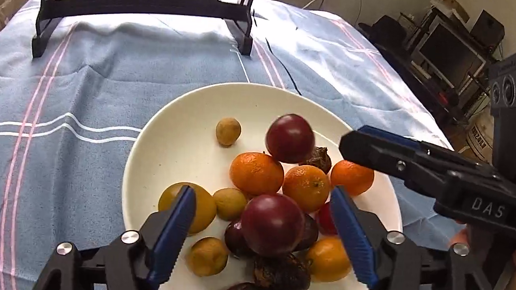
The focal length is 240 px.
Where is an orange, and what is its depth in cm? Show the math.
Location: (255, 173)
Edge pixels: (229, 174), (284, 174)
Apparent size = 284 − 229 = 55 px
True size ≈ 4.3 cm
Distance = focal length × true size ÷ apparent size = 240 × 4.3 ÷ 55 = 18.8 cm
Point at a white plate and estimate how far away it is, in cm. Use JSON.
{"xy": [176, 146], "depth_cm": 20.2}
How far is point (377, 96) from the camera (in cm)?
44.6
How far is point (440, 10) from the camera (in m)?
1.05
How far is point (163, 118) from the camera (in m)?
0.20
